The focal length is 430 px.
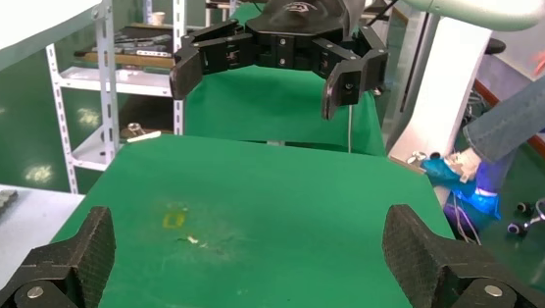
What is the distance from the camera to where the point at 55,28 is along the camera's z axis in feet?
1.553

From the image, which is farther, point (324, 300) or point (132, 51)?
point (132, 51)

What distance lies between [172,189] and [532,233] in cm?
192.2

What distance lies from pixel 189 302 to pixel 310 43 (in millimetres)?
297

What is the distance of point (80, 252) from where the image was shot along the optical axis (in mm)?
117

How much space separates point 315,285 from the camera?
50.1 cm

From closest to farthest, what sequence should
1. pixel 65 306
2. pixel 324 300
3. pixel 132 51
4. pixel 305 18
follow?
pixel 65 306 < pixel 305 18 < pixel 324 300 < pixel 132 51

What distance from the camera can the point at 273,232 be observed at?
0.570m

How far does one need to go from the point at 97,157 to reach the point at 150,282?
88.7 centimetres

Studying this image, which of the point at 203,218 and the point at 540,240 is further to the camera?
the point at 540,240

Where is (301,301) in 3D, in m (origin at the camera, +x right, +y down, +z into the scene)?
(0.032, 0.167, 0.476)

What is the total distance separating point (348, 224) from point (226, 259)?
0.616ft

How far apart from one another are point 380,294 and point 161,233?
0.279 meters

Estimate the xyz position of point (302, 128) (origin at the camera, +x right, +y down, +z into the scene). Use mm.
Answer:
(70, -59, 1084)

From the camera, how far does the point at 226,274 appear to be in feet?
1.626

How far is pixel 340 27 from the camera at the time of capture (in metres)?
0.332

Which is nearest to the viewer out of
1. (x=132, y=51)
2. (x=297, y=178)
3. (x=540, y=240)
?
(x=297, y=178)

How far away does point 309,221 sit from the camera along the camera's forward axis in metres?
0.602

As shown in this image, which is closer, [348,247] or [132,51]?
[348,247]

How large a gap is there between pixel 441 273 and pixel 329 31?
0.794 ft

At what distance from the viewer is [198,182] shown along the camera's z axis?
25.46 inches

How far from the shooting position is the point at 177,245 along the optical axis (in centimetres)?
52.4

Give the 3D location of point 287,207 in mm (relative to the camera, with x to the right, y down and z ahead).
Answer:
(20, 78, 622)
